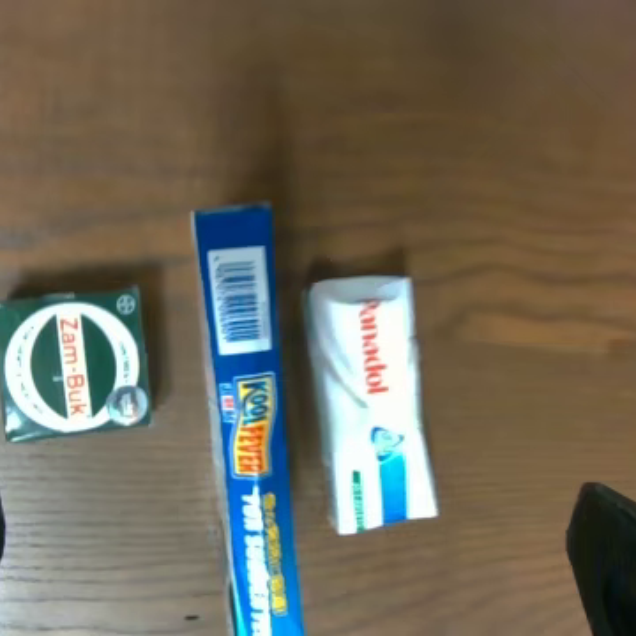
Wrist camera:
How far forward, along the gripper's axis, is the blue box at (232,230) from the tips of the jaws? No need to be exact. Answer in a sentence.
The remaining forward travel before the fingers are even with the blue box at (232,230) is 11 centimetres.
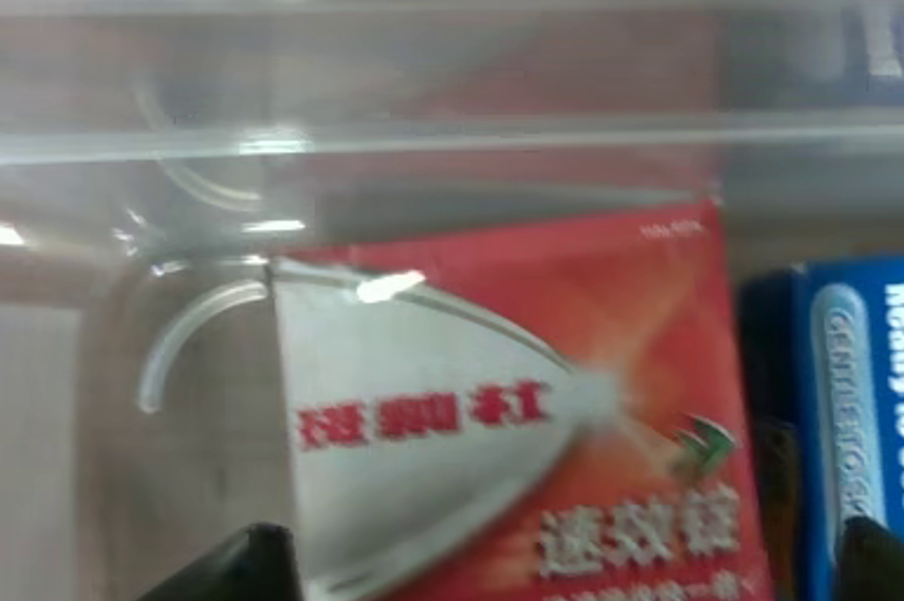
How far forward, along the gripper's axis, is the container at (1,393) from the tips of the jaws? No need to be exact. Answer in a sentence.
The remaining forward travel before the fingers are even with the container at (1,393) is 4 centimetres.
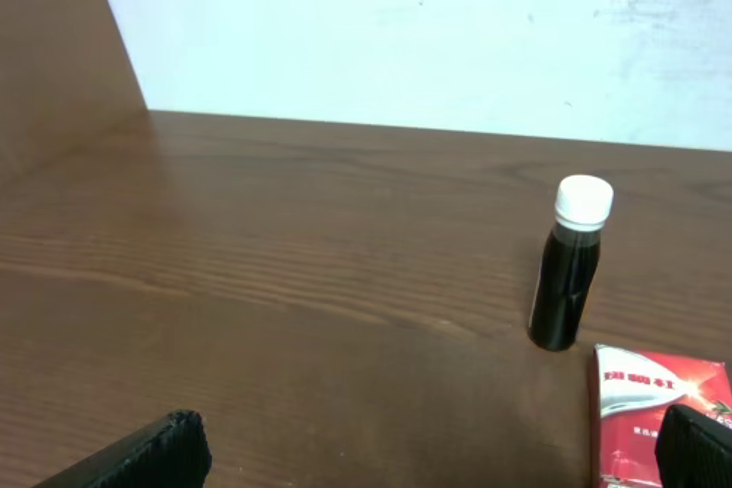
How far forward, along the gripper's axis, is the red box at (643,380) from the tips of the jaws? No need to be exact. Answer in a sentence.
The remaining forward travel before the fingers are even with the red box at (643,380) is 13 centimetres.
